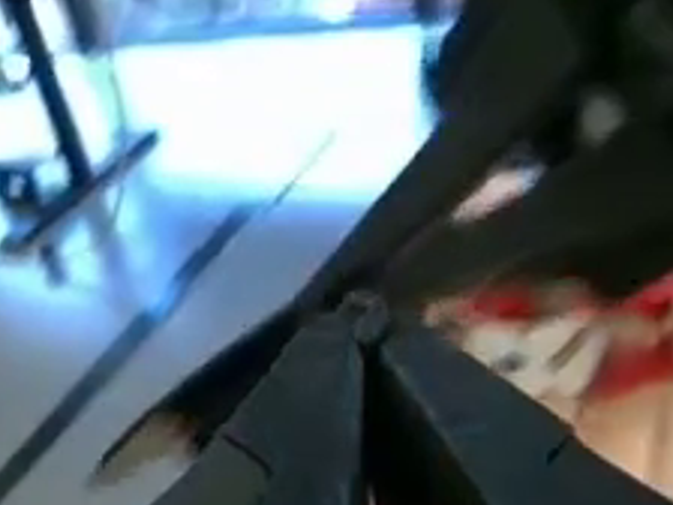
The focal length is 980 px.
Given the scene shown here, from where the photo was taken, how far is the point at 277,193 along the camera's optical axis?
109.17 inches

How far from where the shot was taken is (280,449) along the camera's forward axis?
0.072m

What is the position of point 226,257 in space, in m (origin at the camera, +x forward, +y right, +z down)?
(2.519, -0.291, 0.010)

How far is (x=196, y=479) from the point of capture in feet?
0.224

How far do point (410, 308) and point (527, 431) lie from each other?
0.404 ft

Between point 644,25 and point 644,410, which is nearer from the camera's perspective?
point 644,25

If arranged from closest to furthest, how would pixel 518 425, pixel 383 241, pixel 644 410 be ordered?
pixel 518 425 < pixel 383 241 < pixel 644 410

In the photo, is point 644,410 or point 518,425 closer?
point 518,425

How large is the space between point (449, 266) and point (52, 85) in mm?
2843

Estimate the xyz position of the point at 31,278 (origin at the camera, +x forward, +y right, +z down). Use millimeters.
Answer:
(2615, -842, 69)

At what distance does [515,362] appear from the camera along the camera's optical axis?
0.568 m

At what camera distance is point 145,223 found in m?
2.758

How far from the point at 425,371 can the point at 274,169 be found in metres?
2.852

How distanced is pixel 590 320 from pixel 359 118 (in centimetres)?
260.2

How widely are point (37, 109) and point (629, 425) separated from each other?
11.615 ft

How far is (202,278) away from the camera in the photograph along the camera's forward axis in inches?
96.38

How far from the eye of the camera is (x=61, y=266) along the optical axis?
2633 mm

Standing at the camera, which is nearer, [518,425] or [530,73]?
[518,425]

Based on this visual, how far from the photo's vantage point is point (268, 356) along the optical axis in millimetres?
176

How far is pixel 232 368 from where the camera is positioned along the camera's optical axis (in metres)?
0.178

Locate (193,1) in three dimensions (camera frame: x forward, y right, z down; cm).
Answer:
(383.9, -58.1, -101.3)

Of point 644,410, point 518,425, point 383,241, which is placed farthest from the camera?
point 644,410

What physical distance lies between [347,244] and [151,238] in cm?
253.0
